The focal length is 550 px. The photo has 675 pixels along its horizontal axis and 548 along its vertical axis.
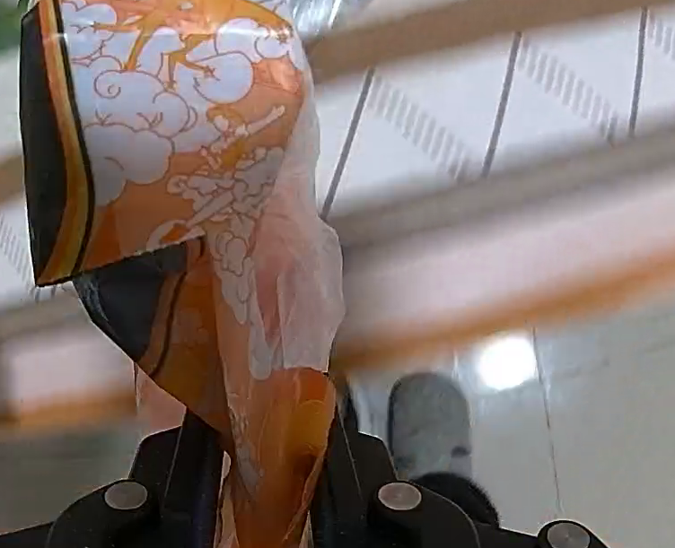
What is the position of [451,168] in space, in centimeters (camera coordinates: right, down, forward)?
(5.0, -4.5, 23.3)

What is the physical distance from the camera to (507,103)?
232 millimetres

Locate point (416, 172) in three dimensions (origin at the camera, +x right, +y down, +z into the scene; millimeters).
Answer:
(35, -43, 236)

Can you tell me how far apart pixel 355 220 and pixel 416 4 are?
113 millimetres

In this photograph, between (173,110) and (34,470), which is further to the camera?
(34,470)

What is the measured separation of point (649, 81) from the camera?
219 mm

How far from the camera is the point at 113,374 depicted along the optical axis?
0.250m

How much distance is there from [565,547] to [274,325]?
0.189 ft

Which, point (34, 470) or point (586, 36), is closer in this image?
point (586, 36)

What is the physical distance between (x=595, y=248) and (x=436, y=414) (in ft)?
2.055

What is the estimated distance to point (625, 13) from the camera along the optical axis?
0.225m

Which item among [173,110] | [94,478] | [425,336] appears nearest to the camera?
[173,110]

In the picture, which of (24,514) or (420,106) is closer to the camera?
(420,106)

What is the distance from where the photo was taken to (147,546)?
7.0cm

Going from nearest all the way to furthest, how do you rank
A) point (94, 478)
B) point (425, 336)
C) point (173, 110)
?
point (173, 110) < point (425, 336) < point (94, 478)

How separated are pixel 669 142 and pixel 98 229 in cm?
24.1

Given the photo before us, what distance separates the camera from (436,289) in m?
0.226

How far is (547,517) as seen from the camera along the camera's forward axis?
2.614 feet

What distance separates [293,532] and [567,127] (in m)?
0.204

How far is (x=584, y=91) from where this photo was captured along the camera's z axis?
0.740ft

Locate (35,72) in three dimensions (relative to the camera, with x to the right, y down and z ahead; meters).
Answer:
(-0.039, -0.027, 0.062)

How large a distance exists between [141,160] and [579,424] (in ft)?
2.906

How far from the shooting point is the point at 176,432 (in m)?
0.095
